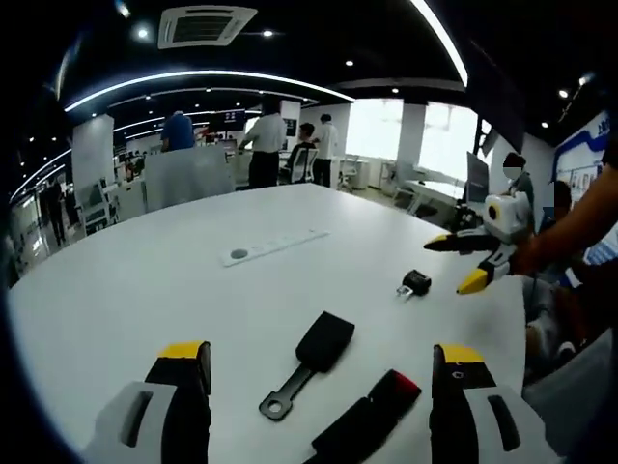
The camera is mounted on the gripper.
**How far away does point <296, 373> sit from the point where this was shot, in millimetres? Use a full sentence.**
Measured from the camera, point <296, 373> is 204 mm away.

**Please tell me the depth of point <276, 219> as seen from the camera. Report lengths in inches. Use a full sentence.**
The distance between the lens and point <276, 219> is 24.6 in.

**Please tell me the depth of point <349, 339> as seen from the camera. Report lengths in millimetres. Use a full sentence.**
Seen from the camera, point <349, 339> lies at a depth of 232 mm.

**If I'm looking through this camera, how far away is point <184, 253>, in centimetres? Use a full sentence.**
From the lens, point <184, 253> is about 41.2 cm away.

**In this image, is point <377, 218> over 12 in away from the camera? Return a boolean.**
True

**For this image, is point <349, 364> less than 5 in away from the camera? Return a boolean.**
False

